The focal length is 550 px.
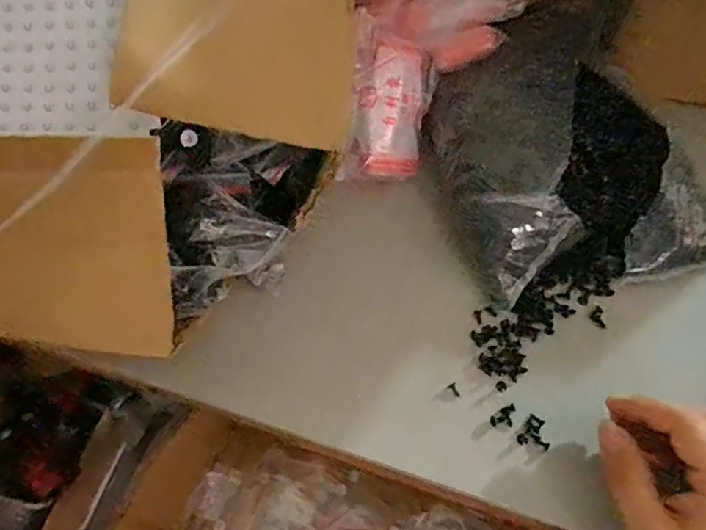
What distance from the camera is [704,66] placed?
0.388 meters

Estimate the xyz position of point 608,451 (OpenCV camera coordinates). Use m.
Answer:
(0.141, 0.103, 0.302)

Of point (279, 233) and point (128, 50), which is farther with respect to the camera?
point (279, 233)

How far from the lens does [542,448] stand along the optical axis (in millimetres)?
330

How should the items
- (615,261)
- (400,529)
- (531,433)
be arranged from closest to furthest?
(531,433) < (615,261) < (400,529)

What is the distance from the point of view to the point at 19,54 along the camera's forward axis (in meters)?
0.312

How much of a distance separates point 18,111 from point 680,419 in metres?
0.395

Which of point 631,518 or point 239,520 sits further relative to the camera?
point 239,520

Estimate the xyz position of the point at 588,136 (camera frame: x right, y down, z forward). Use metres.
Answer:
(0.161, -0.087, 0.373)

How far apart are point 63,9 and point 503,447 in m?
0.362

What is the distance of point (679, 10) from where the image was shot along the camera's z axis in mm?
376

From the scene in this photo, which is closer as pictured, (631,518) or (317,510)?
(631,518)

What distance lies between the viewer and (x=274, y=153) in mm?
339

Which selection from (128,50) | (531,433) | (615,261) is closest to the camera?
(128,50)

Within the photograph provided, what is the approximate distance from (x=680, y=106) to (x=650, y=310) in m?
0.167

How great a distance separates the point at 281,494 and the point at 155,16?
0.385 metres

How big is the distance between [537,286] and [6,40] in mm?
361

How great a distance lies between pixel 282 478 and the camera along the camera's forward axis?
0.484 meters

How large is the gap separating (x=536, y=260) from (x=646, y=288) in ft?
0.265

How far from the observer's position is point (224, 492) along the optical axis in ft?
1.549

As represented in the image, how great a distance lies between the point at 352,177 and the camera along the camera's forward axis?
0.395 meters

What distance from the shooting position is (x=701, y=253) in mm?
366

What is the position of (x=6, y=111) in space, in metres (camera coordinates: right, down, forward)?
(-0.193, -0.085, 0.304)
